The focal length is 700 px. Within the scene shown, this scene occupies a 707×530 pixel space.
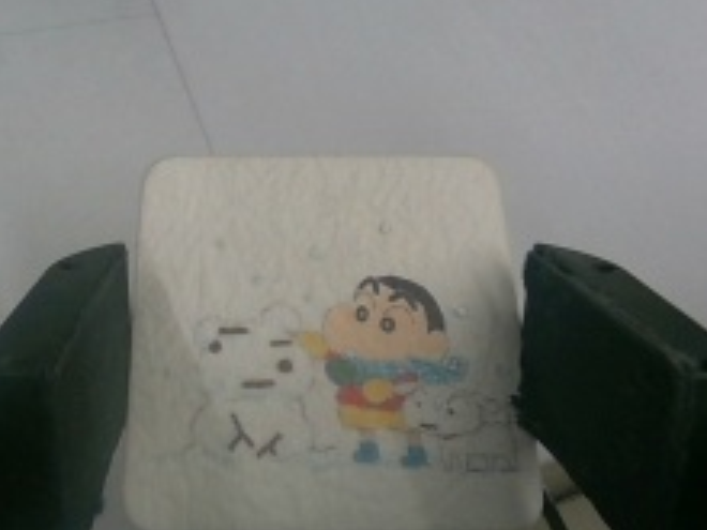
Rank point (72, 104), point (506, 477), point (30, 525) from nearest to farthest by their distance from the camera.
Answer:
point (30, 525), point (506, 477), point (72, 104)

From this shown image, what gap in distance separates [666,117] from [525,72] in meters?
0.053

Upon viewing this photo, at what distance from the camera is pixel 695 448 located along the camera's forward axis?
68 millimetres

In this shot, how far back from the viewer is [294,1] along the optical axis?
9.30 inches

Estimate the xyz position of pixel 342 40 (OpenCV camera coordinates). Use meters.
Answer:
(-0.004, -0.075, 0.234)

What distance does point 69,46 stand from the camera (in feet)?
0.661

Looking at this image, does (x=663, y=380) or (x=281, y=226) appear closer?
(x=663, y=380)

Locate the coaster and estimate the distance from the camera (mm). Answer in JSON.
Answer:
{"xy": [326, 345], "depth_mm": 88}

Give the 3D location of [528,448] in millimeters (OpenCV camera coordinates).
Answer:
(21, 22, 88)

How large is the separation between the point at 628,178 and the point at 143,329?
0.637ft

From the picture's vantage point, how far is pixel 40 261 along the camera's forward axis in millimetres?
169

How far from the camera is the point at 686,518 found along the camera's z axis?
0.229ft

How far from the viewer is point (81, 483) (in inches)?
2.72

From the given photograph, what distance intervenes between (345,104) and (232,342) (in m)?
0.148

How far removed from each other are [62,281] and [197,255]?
0.71 inches

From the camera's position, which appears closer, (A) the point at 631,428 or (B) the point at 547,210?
(A) the point at 631,428

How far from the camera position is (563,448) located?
3.29 inches

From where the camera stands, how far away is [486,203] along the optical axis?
0.324 ft
